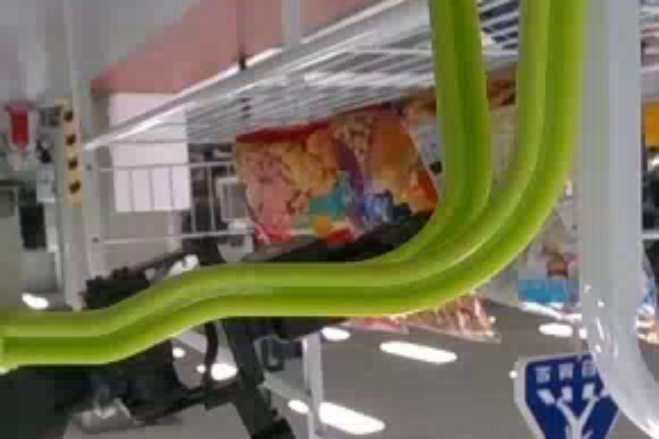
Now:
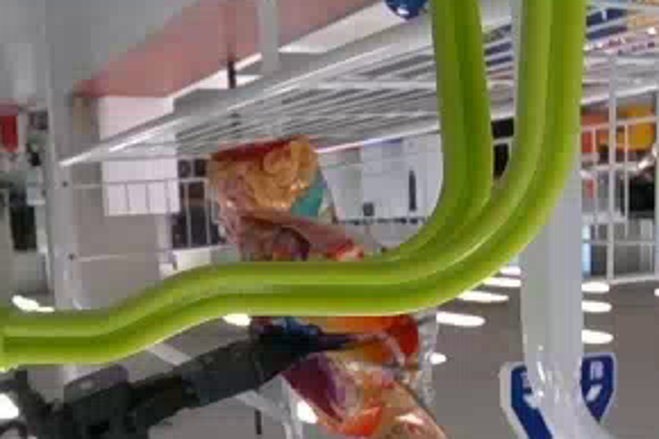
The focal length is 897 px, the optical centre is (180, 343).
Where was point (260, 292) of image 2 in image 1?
moved
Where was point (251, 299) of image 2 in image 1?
moved
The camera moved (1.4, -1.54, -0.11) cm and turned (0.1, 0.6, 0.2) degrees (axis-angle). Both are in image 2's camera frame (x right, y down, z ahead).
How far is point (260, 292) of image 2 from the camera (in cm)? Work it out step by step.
Same point in image 1: it moved, so can't triangulate
Depth by eye ≈ 16.5 cm
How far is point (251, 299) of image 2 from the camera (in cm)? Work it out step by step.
Same point in image 1: it moved, so can't triangulate
Depth by eye ≈ 16.7 cm
